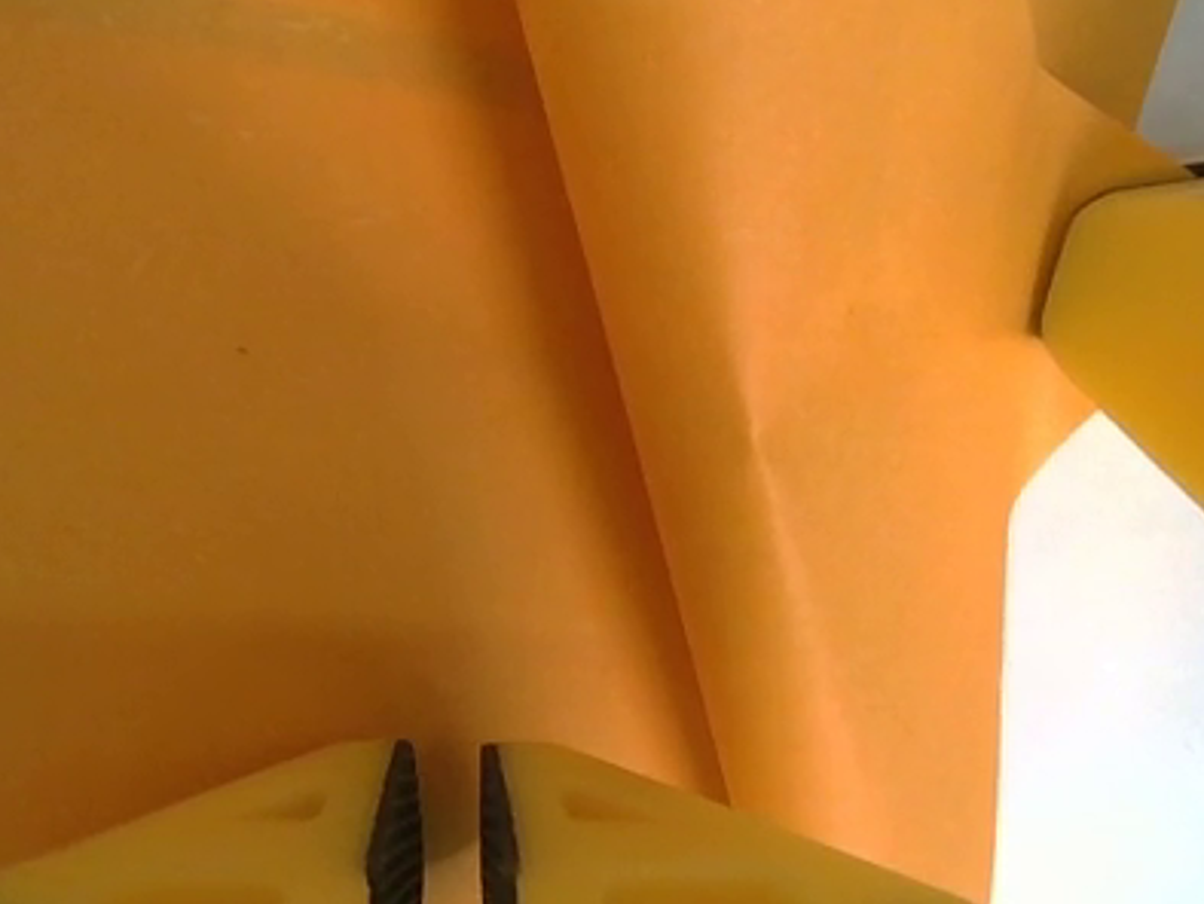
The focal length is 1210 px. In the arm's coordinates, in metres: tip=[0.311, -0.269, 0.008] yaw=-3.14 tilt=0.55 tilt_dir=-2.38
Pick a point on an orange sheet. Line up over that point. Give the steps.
Orange sheet: pixel (261, 380)
Where the gripper would land: (441, 790)
Error right in the picture ≈ -0.015 m
Error up in the picture ≈ 0.033 m
Picture right, in the arm's axes = (cos(yaw), sin(yaw)) = (cos(-3.14), sin(-3.14)) = (-1.000, -0.002)
Picture up, in the arm's axes = (-sin(yaw), cos(yaw)) = (0.002, -1.000)
Move = error right × picture right + error up × picture up = -0.015 × (-1.000, -0.002) + 0.033 × (0.002, -1.000) = (0.015, -0.033) m
Target = tip + move = (0.311, -0.269) + (0.015, -0.033) = (0.326, -0.302) m
Distance to move = √(0.015² + (-0.033)²) = 0.036 m
Lined up already (within 0.02 m)? 0.036 ≥ 0.02, so no
